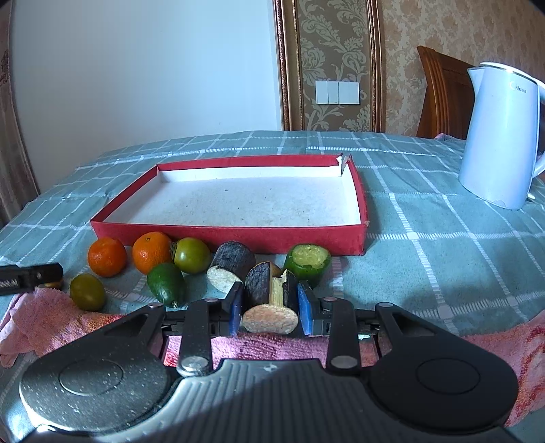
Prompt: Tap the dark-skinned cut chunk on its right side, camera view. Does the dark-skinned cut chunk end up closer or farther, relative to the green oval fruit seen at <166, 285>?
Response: closer

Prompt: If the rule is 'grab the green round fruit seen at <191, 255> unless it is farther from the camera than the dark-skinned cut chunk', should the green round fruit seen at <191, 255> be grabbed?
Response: no

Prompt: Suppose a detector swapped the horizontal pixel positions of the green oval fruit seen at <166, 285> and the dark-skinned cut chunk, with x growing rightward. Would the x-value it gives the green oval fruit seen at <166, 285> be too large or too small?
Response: too large

